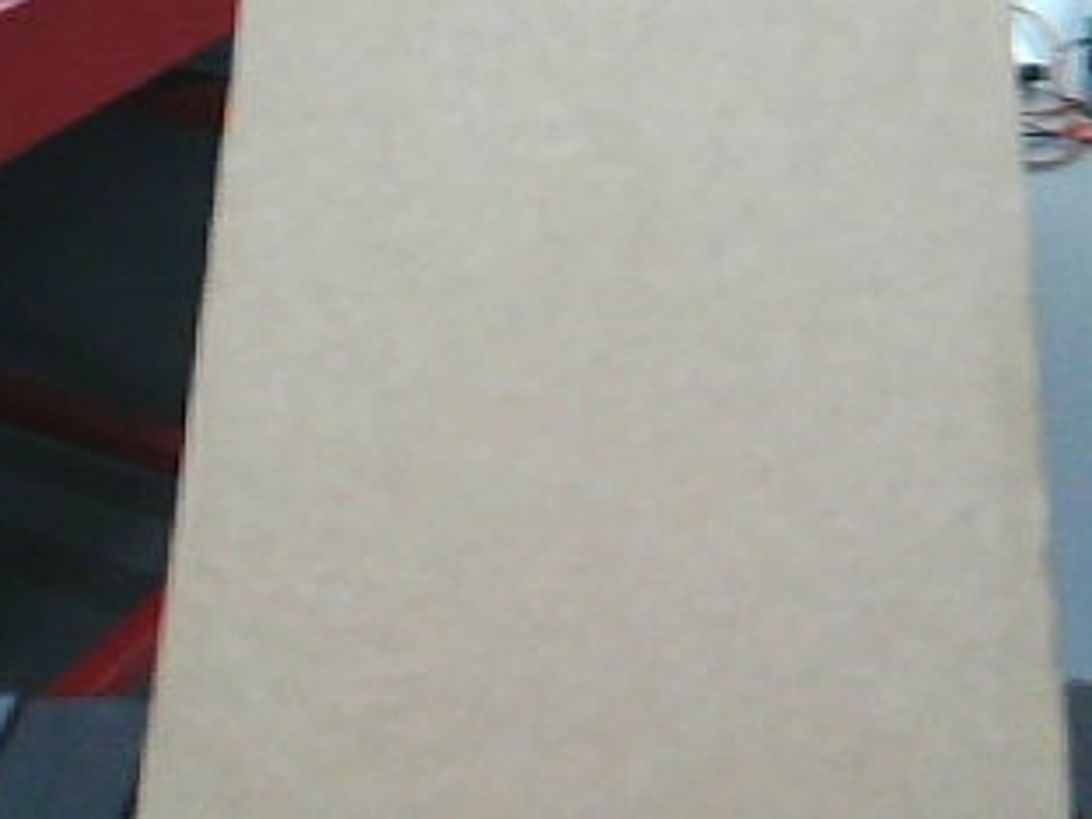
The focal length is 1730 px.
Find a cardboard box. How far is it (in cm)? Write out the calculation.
Position in the image: (621, 250)
Edge pixels: (194, 388), (1037, 388)
Apparent size = 1037 - 194 = 843 px
Real size ≈ 4.4 cm
Depth = focal length · real size / apparent size = 1730 · 4.4 / 843 = 9.0 cm
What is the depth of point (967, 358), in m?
0.092
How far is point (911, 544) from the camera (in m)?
0.088
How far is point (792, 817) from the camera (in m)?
0.084
